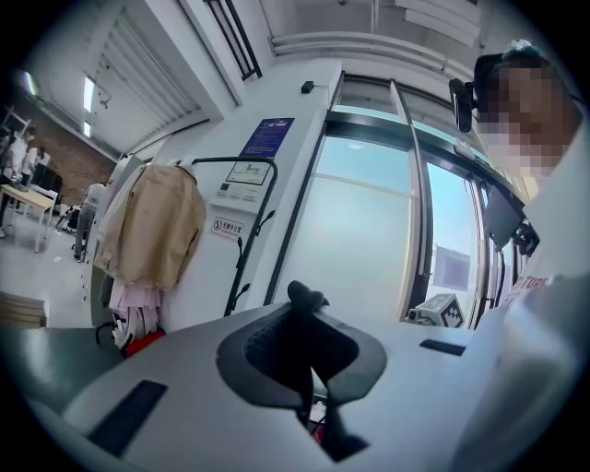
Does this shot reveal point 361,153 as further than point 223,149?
Yes

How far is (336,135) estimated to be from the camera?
51.28 inches

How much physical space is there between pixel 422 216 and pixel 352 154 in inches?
33.50

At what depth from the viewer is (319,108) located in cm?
97.2

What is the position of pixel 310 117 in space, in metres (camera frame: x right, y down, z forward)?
(0.113, -0.935, 0.914)

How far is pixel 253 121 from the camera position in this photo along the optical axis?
1.055m

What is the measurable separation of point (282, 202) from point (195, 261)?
2.323 ft

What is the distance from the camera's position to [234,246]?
0.787m

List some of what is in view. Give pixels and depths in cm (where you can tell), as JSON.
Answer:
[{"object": "strap", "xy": [304, 300]}, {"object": "beige jacket", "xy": [152, 226]}, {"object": "coat rack", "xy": [253, 232], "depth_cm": 51.3}]

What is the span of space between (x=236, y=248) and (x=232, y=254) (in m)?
0.044

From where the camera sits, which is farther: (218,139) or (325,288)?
(218,139)

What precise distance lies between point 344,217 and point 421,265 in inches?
26.12

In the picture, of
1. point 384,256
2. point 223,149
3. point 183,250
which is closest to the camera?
point 183,250

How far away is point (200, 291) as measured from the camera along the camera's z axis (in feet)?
2.476

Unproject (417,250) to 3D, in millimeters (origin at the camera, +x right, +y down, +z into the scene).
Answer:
(849, 110, 793)

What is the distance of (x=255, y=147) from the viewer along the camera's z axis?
0.921m

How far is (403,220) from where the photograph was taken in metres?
0.960

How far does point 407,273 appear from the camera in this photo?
2.710ft
